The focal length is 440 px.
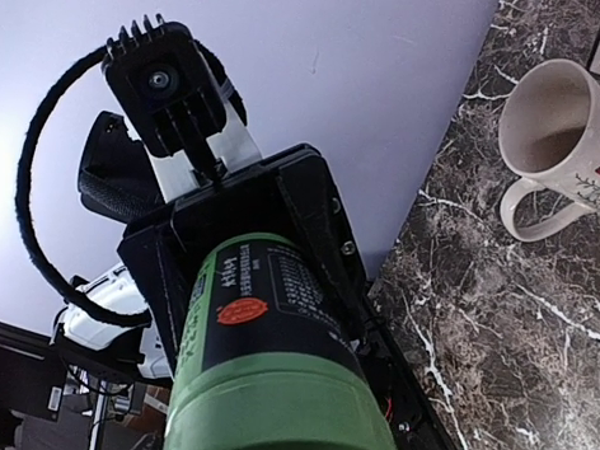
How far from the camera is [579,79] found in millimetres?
258

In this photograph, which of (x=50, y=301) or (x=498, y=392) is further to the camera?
(x=50, y=301)

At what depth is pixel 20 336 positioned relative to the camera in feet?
2.164

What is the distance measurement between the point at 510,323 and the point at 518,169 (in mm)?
200

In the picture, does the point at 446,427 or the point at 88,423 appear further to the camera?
the point at 88,423

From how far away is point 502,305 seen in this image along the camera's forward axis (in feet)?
1.415

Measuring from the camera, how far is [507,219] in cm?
31.3

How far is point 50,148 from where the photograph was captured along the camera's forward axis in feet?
1.854

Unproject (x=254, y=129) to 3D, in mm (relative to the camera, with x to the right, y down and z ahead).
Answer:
(-64, -138, 616)

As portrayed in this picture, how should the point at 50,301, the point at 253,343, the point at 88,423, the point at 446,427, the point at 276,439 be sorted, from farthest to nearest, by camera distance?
the point at 88,423, the point at 50,301, the point at 446,427, the point at 253,343, the point at 276,439

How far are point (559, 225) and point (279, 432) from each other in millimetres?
334

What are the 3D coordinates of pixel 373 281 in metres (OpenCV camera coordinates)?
(0.125, 0.096, 0.730)

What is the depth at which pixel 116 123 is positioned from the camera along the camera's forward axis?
0.800ft

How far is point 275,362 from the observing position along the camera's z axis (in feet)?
0.267

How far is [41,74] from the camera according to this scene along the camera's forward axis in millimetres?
522

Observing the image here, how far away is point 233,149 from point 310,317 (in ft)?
0.384

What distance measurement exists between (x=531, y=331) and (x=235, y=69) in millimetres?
494

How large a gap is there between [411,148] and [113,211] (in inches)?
19.94

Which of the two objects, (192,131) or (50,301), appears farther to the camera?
(50,301)

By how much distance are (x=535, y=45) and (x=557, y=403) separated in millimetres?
418

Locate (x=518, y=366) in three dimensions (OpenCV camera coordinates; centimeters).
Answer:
(22.0, 14.0, 38.4)

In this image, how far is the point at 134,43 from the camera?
139mm

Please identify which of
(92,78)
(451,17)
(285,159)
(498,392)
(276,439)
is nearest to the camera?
(276,439)
